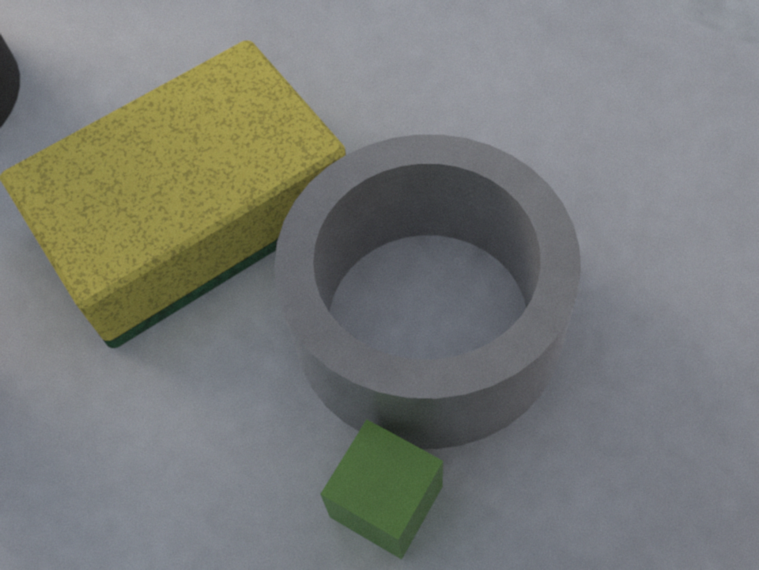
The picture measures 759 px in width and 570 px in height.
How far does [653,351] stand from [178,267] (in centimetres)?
17.7

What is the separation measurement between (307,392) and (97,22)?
220 millimetres

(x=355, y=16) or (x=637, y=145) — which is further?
(x=355, y=16)

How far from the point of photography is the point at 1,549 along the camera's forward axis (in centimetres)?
31.0

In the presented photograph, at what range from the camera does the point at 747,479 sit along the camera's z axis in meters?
0.307

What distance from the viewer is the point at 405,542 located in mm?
291

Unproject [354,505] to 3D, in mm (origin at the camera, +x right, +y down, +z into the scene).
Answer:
(-8, 69, 282)

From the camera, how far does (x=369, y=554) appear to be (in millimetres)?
302

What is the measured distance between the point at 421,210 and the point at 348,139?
0.061 m

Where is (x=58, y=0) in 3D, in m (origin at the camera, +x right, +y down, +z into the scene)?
(-0.157, -0.138, 0.439)

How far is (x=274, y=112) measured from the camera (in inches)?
13.77

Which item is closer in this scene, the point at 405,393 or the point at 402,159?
the point at 405,393

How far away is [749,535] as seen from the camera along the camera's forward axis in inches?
11.73

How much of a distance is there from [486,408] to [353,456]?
0.046m

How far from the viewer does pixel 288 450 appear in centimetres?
32.1

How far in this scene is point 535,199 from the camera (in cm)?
30.9

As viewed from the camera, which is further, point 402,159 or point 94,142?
point 94,142
